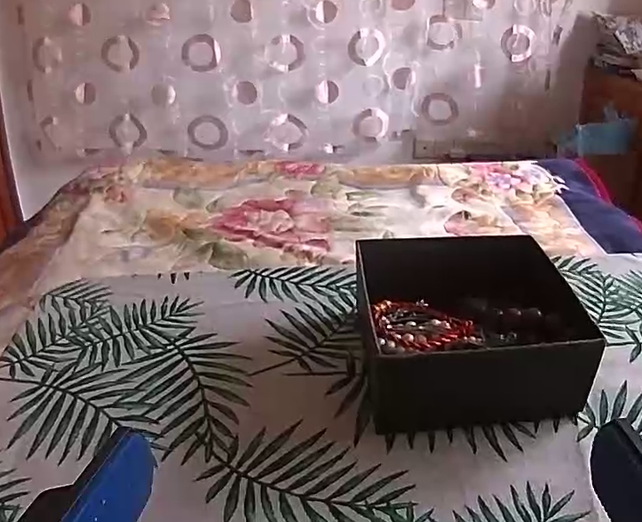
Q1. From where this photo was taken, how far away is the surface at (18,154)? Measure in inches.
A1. 81.9 inches

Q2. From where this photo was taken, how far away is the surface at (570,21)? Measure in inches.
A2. 78.0 inches

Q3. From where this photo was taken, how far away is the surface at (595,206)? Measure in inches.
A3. 49.7 inches

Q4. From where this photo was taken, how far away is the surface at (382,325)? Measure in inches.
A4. 13.3 inches

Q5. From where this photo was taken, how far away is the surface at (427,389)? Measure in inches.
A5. 10.9 inches

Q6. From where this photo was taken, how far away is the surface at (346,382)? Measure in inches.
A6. 13.2 inches

